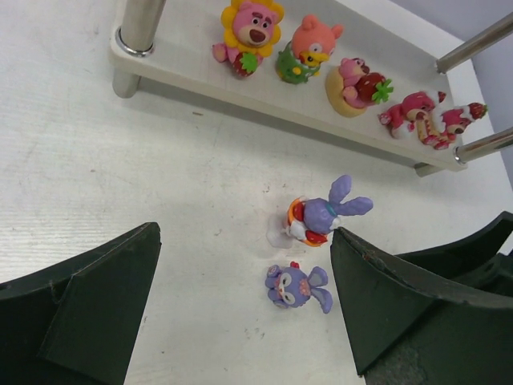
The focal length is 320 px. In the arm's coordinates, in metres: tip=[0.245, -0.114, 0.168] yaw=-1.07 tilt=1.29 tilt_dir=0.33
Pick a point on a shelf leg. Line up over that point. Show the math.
Shelf leg: at (136, 32)
Where the gripper would land: (162, 268)
Error right in the image ≈ -0.059 m
Error up in the image ≈ 0.158 m
Image right, in the arm's axes = (cos(yaw), sin(yaw)) = (cos(-1.07), sin(-1.07)) = (0.480, -0.877)
Image up, in the arm's axes = (-sin(yaw), cos(yaw)) = (0.877, 0.480)
Move = error right × image right + error up × image up = -0.059 × (0.480, -0.877) + 0.158 × (0.877, 0.480) = (0.110, 0.128) m
Target = tip + move = (0.245, -0.114) + (0.110, 0.128) = (0.355, 0.014) m
Distance to move = √(0.110² + 0.128²) = 0.169 m
Lined up before moving (within 0.02 m)? 0.169 ≥ 0.02, so no
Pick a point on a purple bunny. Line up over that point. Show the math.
Purple bunny: at (291, 288)
Where the gripper would land: (162, 268)
Error right in the image ≈ 0.105 m
Error up in the image ≈ -0.014 m
Image right, in the arm's axes = (cos(yaw), sin(yaw)) = (cos(-1.07), sin(-1.07)) = (0.480, -0.877)
Image up, in the arm's axes = (-sin(yaw), cos(yaw)) = (0.877, 0.480)
Move = error right × image right + error up × image up = 0.105 × (0.480, -0.877) + (-0.014) × (0.877, 0.480) = (0.038, -0.099) m
Target = tip + move = (0.245, -0.114) + (0.038, -0.099) = (0.283, -0.213) m
Distance to move = √(0.038² + (-0.099)²) = 0.106 m
Lined up before moving (within 0.02 m)? 0.106 ≥ 0.02, so no
